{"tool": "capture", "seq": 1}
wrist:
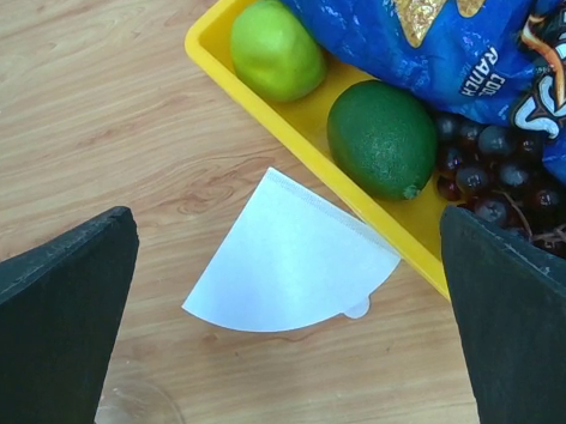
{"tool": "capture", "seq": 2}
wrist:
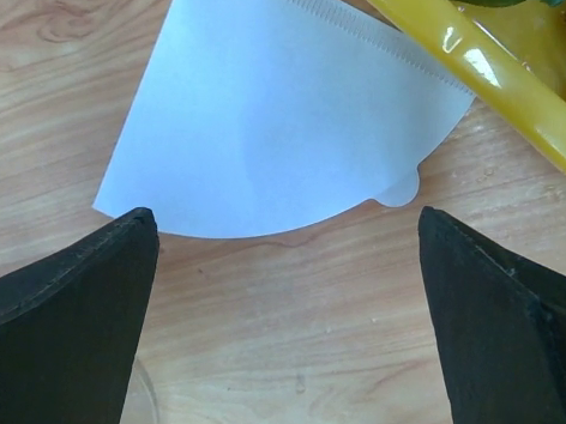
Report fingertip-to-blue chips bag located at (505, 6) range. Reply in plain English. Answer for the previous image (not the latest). My estimate: 18.4 cm.
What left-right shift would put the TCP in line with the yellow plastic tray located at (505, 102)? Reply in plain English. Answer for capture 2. It's 5.7 cm to the right.
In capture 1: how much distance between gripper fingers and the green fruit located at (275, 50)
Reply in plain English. 20.8 cm, roughly.
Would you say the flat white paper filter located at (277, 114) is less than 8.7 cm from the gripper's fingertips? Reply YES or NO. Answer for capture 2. YES.
